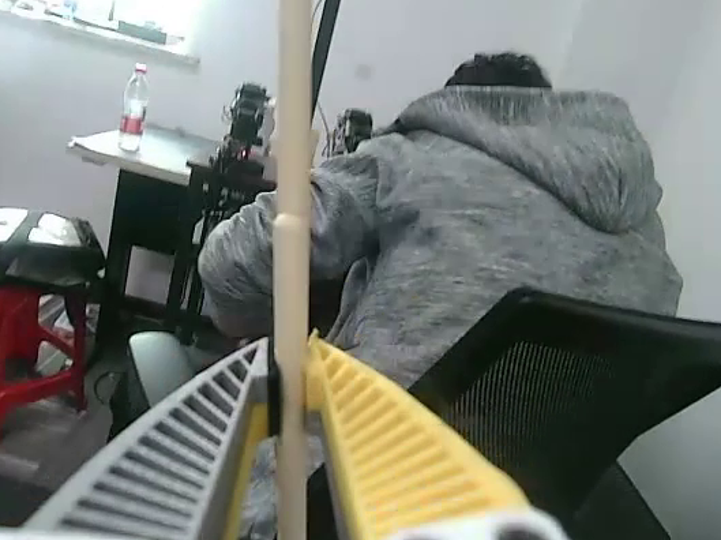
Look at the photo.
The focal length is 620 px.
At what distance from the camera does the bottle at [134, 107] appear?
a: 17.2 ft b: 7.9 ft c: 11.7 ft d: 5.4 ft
d
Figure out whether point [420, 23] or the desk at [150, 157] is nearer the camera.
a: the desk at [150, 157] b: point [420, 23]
a
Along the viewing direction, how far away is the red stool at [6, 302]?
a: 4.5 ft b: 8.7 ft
a
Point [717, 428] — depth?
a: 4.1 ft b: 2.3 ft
a
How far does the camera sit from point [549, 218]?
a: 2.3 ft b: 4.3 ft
a
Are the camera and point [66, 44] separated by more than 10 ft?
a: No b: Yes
a
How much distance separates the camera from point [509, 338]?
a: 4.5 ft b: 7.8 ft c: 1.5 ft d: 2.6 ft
c
